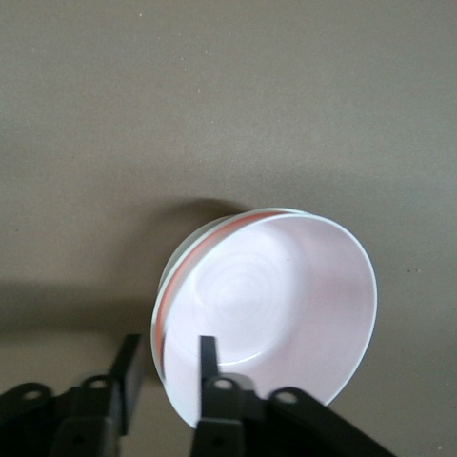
**What's the distance from my viewpoint to the pink bowl at column 275, row 306?**
0.216 m

